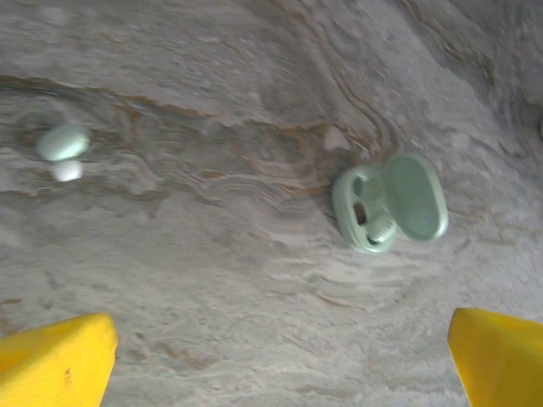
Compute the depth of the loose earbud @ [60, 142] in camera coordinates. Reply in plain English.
The z-distance from the camera to the loose earbud @ [60, 142] is 157 millimetres.

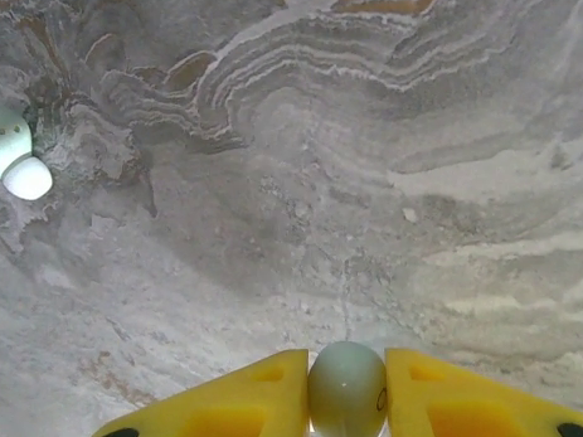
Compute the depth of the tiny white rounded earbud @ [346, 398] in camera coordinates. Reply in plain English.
The z-distance from the camera to the tiny white rounded earbud @ [346, 398] is 82 millimetres.

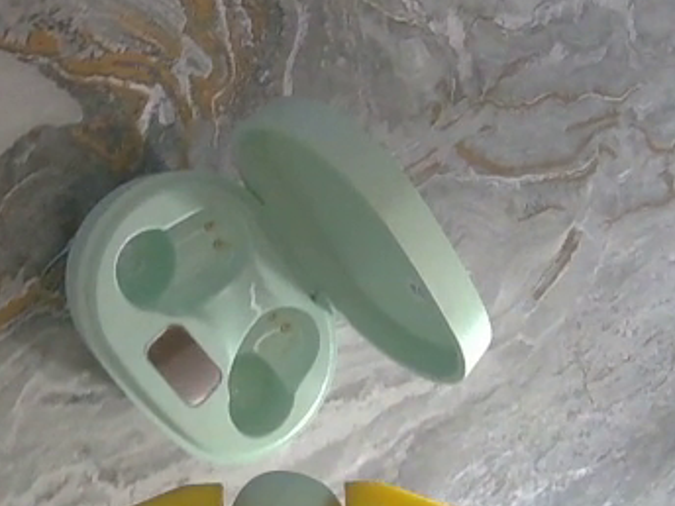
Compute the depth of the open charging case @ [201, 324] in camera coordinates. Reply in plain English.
The z-distance from the camera to the open charging case @ [201, 324] is 136 millimetres.

